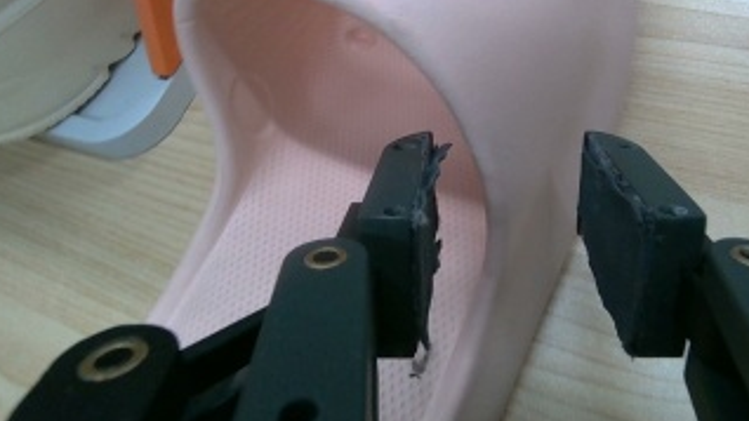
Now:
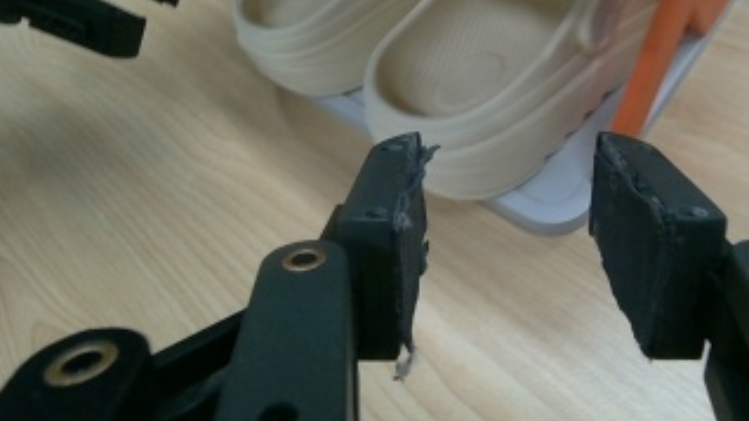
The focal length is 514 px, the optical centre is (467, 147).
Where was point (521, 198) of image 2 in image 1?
[81, 122]
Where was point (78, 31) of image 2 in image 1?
moved
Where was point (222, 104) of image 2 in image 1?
out of view
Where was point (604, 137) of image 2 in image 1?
on the gripper
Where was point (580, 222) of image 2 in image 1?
[156, 128]
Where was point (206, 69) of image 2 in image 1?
out of view
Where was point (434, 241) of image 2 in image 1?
[1, 207]
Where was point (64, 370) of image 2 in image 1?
on the gripper
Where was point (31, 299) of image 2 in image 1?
out of view
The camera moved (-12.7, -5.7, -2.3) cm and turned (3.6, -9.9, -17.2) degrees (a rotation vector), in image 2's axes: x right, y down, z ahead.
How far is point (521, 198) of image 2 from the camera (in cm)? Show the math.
Same point in image 1: (81, 122)
Lens distortion: small
With the camera's turn undone = (81, 122) rotated by (-3.6, 9.9, 17.2) degrees = (223, 66)
Shift in x = 223 − 521 = -298 px
Pixels from centre = 223 − 467 = -244 px
Depth = (focal length × move right − pixels from centre × move ahead) ÷ shift = (514 × (-12.7) − (-244) × (-2.3)) ÷ (-298) = (-6527.8 − 561.2) ÷ (-298) = -7089 ÷ (-298) = 23.8 cm
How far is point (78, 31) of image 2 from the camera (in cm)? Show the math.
Same point in image 1: it moved, so can't triangulate
Depth ≈ 21.9 cm
